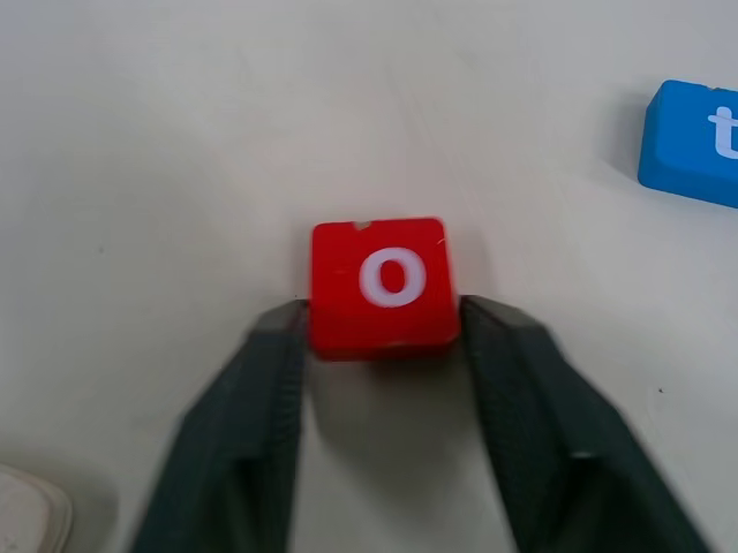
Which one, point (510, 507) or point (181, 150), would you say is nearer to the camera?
point (510, 507)

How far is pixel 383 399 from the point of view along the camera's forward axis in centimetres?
10.3

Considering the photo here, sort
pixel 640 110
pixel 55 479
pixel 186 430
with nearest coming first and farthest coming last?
pixel 186 430 → pixel 55 479 → pixel 640 110

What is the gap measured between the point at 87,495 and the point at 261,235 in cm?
7.0

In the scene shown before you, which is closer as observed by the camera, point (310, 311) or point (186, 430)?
point (186, 430)

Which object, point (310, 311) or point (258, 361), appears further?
point (310, 311)

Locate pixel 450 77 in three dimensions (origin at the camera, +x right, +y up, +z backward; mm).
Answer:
(27, 62, -141)

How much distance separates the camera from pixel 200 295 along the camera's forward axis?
11.7cm

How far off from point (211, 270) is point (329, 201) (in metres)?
0.037

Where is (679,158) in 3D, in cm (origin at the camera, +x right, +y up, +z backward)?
(8.1, 3.0, -11.5)

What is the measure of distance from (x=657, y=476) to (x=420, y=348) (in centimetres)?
4.7

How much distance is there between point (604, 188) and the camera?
0.124 m

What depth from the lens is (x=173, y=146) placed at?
0.135 m

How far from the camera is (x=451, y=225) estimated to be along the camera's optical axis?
0.395 feet

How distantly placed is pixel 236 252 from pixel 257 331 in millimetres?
49

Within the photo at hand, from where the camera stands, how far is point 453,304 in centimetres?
9.8

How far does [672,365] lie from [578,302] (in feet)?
0.080

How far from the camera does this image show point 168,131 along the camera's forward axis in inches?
5.40

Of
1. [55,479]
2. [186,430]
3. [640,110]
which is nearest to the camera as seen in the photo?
[186,430]

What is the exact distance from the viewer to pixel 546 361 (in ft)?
0.227

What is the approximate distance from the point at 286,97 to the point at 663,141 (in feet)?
0.350

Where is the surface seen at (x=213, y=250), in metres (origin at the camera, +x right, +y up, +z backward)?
(-0.040, 0.007, -0.122)

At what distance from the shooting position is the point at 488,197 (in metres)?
0.124
